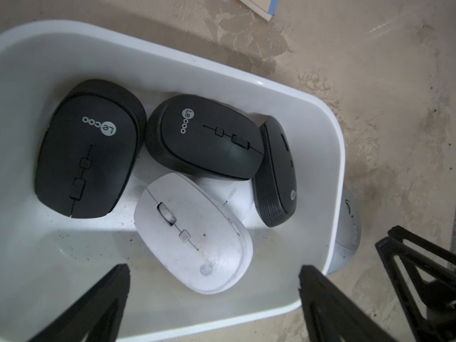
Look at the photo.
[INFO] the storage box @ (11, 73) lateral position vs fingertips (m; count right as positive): -0.098
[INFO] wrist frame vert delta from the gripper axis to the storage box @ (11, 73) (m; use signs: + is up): +0.084
